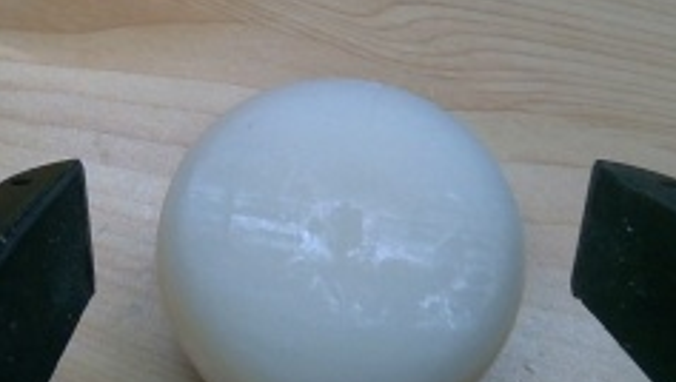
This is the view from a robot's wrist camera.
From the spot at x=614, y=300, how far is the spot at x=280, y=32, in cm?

~11.5 centimetres

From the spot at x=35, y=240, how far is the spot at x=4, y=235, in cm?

~0.6 centimetres

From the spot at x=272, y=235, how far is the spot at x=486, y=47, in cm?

~10.5 centimetres

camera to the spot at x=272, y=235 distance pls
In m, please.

~0.102 metres

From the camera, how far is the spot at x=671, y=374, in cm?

~8.4 centimetres

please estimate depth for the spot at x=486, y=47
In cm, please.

~17.9 centimetres

